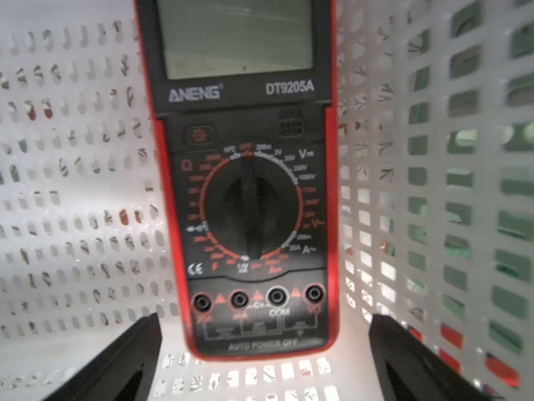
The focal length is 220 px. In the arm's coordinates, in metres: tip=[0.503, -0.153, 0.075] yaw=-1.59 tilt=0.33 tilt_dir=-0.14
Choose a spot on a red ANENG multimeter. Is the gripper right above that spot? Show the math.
Red ANENG multimeter: pixel (241, 60)
Where the gripper would land: (260, 301)
Error right in the picture ≈ -0.008 m
Error up in the picture ≈ 0.105 m
Picture right, in the arm's axes = (cos(yaw), sin(yaw)) = (cos(-1.59), sin(-1.59)) = (-0.019, -1.000)
Picture up, in the arm's axes = (-sin(yaw), cos(yaw)) = (1.000, -0.019)
Move = error right · picture right + error up · picture up = -0.008 · (-0.019, -1.000) + 0.105 · (1.000, -0.019) = (0.105, 0.006) m
New position = tip + move = (0.503, -0.153) + (0.105, 0.006) = (0.608, -0.147) m
Length of the move = √(0.105² + 0.006²) = 0.105 m
Lined up (within 0.02 m)? 0.105 ≥ 0.02, so no
